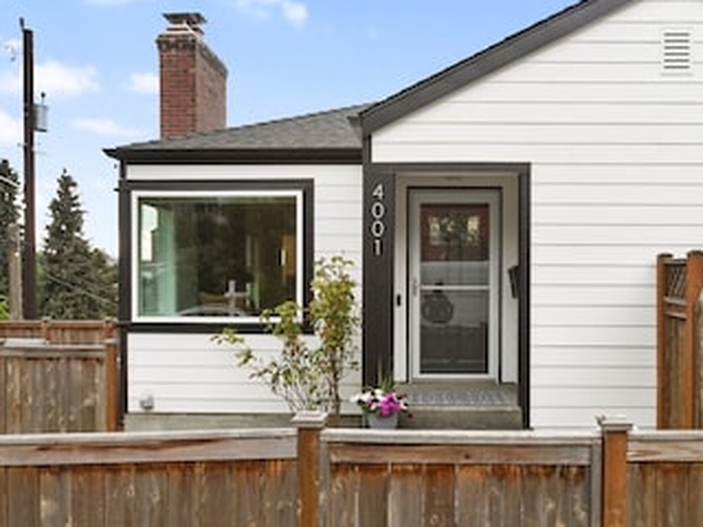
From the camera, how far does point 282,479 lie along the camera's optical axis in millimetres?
3107

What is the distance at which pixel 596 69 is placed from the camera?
6.16m

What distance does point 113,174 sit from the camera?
7475 mm

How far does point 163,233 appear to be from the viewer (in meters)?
7.32

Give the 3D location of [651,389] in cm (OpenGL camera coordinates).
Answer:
(278, -117, -606)

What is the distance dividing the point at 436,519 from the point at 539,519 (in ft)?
1.50

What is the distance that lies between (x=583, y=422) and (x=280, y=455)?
3.95 metres

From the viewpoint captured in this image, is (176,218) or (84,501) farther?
(176,218)

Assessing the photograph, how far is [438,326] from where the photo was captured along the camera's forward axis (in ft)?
25.2

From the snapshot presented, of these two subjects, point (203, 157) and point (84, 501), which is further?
point (203, 157)

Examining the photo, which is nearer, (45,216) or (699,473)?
(699,473)

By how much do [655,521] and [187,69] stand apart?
7770mm

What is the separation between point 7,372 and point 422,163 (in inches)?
189

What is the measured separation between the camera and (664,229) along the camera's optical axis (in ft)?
19.9

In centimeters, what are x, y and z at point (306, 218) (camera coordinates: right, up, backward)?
(-42, 46, -700)

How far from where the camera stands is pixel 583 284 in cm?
614

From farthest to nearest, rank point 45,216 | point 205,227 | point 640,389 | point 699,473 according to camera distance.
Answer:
1. point 45,216
2. point 205,227
3. point 640,389
4. point 699,473

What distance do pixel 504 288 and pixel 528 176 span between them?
1.68 meters

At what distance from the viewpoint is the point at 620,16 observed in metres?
6.13

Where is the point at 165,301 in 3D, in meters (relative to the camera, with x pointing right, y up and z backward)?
(-1.86, -0.39, -7.32)

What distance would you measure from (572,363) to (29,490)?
4.55m

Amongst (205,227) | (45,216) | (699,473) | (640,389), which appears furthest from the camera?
(45,216)

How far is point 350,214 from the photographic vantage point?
6.97 meters
